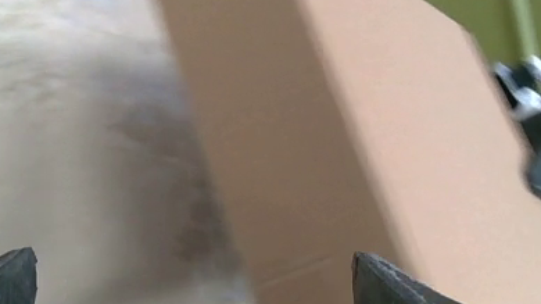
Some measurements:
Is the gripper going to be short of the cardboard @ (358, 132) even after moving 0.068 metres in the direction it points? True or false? false
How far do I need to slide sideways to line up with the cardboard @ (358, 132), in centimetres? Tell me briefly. In the left-right direction, the cardboard @ (358, 132) is displaced from the claw by 5.2 centimetres right.
